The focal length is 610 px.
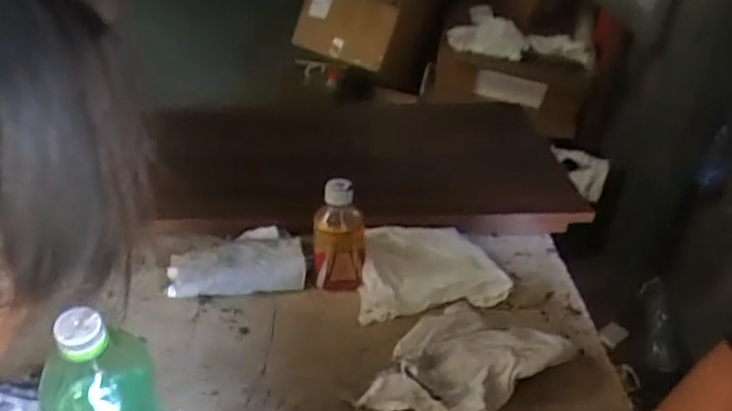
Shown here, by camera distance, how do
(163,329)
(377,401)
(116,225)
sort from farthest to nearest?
(163,329), (377,401), (116,225)

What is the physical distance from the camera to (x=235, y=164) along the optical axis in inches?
42.20

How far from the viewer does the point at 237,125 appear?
1.087m

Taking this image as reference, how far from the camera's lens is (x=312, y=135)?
1.196 m

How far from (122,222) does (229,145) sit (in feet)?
2.798

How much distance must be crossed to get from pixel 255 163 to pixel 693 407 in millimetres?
804

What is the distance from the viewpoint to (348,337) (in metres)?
0.683

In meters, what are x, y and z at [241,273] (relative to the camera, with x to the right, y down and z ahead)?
(-0.150, 0.081, 0.722)

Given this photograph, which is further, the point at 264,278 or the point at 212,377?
the point at 264,278

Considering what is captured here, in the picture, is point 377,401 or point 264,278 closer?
point 377,401

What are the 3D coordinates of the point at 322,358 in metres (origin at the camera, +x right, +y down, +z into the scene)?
(-0.047, 0.165, 0.649)

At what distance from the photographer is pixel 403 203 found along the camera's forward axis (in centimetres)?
142.5

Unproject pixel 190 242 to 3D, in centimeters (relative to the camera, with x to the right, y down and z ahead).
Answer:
(-23.6, 5.0, 80.9)

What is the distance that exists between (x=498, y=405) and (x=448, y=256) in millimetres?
240

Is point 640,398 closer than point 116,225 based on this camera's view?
No

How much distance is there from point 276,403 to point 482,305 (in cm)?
28.2

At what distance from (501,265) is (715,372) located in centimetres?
39.7

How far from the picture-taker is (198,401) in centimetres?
58.7

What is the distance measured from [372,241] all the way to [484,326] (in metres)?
0.196

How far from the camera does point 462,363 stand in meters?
0.610

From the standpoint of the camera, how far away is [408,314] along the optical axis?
2.335ft

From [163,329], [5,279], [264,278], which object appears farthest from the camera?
[264,278]

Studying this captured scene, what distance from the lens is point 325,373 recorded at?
632 millimetres
